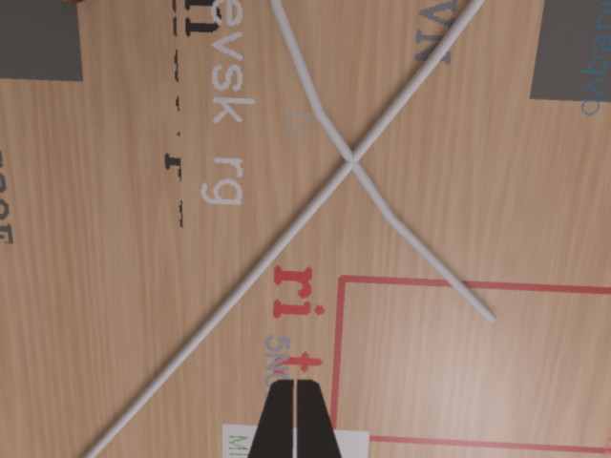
[request] What lateral correction lines the TCP up with the spot at (68, 118)?
[reply] 0.09 m left.
[request] What lateral correction lines the TCP up with the spot at (412, 103)?
[reply] 0.04 m right.
[request] Does the spot at (501, 213) lie on the left-hand or right-hand side of the gripper?
[reply] Right.
[request] how far till the fingertips are even with the spot at (68, 118)
[reply] 0.11 m.
[request] Could you estimate how far the spot at (412, 103) is from the camera?
[reply] 0.19 m.
[request] How far does the TCP still need to travel forward to reach the level of the spot at (501, 213)?
[reply] 0.09 m.
